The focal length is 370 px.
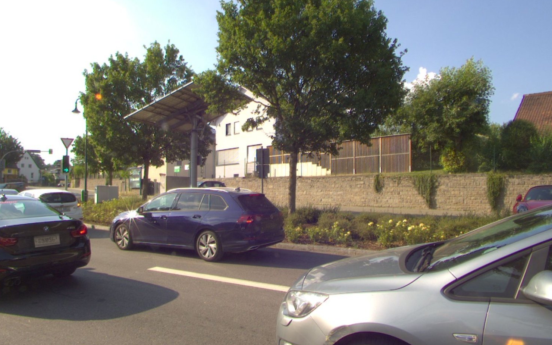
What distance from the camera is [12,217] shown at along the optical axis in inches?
194

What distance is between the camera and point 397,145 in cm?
2568

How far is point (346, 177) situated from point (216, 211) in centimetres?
1928

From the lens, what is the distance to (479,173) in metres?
21.6

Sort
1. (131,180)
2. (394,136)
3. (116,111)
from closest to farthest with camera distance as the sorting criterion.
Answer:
(116,111)
(394,136)
(131,180)

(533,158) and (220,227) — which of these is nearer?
(220,227)

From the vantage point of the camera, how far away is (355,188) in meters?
25.2

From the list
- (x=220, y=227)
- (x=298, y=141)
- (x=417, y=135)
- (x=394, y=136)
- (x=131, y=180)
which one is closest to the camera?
(x=220, y=227)

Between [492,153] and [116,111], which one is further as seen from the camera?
[492,153]

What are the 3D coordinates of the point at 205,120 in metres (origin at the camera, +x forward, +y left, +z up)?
(16.69, 3.24, 2.28)

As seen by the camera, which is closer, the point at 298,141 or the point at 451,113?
the point at 298,141

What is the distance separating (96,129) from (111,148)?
43.4 inches

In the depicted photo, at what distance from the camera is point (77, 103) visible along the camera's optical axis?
21796 mm

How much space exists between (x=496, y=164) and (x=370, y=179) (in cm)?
682

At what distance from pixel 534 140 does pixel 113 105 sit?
823 inches

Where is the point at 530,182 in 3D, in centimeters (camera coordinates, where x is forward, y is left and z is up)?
(1862, -1212, -47)

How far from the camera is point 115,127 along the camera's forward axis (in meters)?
15.7

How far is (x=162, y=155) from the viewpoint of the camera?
58.7ft

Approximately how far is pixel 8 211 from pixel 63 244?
1.76 metres

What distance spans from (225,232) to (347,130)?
4.20 metres

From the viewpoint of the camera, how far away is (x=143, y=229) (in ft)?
27.0

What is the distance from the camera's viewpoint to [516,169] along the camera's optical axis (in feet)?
67.3

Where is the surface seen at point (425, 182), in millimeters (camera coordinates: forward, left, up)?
(21958, -8612, -587)
